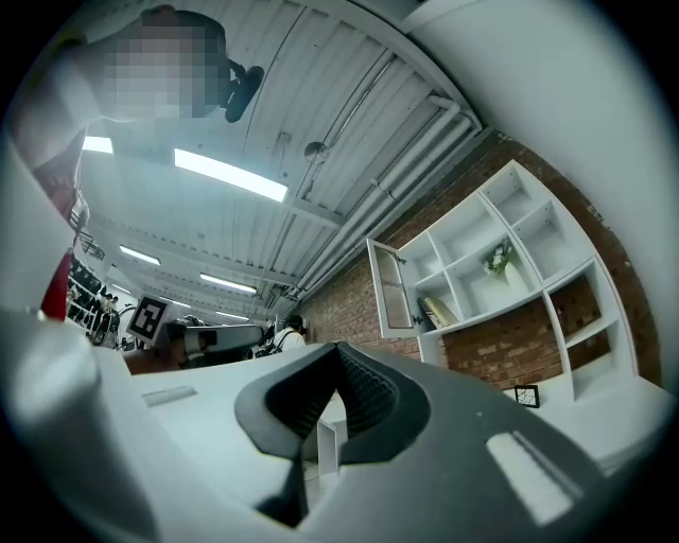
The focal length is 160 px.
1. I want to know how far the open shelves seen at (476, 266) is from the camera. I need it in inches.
Maybe 32.2 in.
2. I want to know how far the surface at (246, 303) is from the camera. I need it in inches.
Maybe 172.7 in.
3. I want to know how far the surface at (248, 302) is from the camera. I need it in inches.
Maybe 171.9 in.
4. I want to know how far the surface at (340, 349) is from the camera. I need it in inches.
Maybe 3.9 in.
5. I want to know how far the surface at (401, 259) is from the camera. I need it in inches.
Maybe 46.0 in.
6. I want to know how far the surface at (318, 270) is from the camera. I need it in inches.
Maybe 100.8 in.
